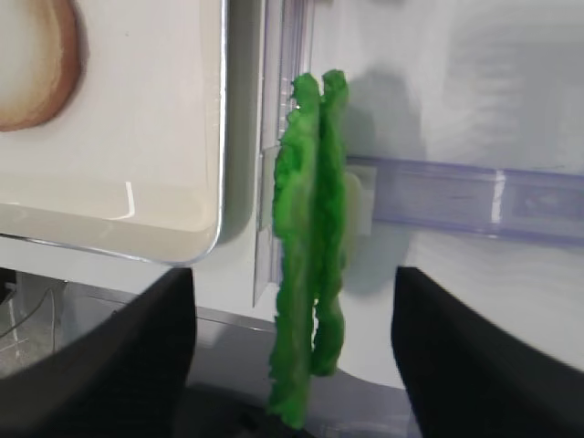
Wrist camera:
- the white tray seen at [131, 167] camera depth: 0.253 m.
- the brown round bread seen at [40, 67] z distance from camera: 0.234 m.
